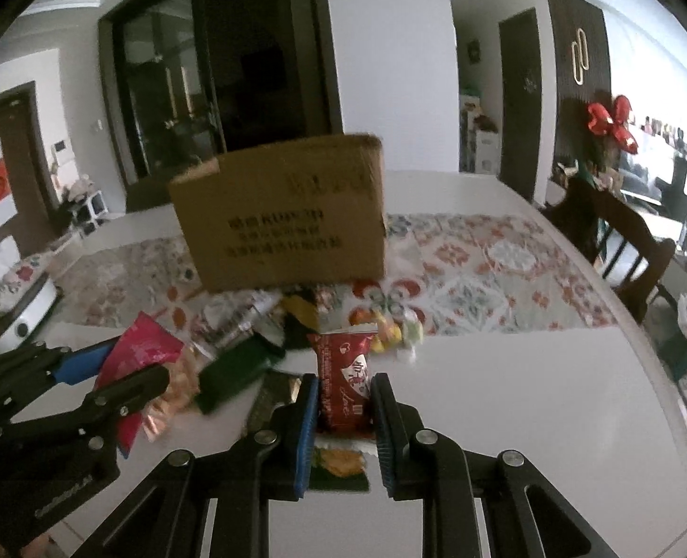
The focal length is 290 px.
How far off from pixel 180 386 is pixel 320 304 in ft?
0.55

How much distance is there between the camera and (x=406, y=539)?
0.12m

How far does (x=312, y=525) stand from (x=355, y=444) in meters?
0.10

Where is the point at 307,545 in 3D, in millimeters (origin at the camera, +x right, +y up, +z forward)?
(-23, -159, 119)

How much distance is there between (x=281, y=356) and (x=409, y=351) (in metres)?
0.11

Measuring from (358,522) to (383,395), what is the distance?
11.5cm

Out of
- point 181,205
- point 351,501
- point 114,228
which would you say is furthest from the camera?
point 114,228

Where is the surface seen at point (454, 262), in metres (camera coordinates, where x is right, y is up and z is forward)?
(0.141, 0.022, 0.352)

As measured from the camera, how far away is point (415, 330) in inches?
9.82

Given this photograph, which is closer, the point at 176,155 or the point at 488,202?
the point at 488,202

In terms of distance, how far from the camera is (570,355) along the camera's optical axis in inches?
8.24

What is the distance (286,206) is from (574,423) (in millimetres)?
327

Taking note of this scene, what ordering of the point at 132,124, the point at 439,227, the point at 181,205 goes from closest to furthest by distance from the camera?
the point at 181,205 → the point at 439,227 → the point at 132,124

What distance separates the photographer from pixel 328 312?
297 millimetres

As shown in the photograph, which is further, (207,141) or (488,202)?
(207,141)

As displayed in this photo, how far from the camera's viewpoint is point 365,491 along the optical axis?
14.8 cm

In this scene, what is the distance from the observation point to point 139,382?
0.363 ft

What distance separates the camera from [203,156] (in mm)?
1570

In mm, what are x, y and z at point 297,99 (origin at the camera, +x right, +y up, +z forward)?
(-258, 1027, 1417)

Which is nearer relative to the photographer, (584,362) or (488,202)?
(584,362)

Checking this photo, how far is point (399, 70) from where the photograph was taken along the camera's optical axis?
3.721 feet

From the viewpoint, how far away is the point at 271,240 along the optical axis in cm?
30.2
